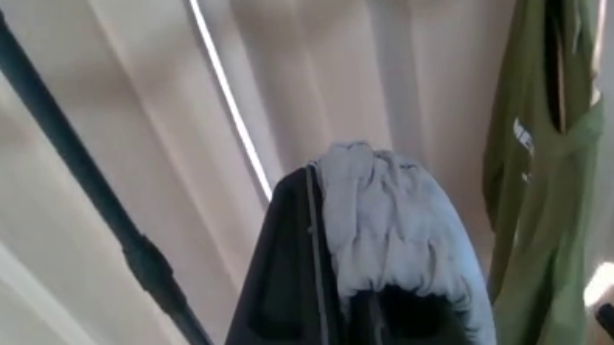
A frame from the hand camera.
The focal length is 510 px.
Q1. For this image, determine the depth of pixel <423, 95>. Give it in m.
A1. 0.670 m

Q2. For this image, determine the depth of pixel <485, 59>. Give it in m.
A2. 0.652 m

Q3. For this image, determine the depth of pixel <50, 19>. Give it in m.
A3. 0.507 m

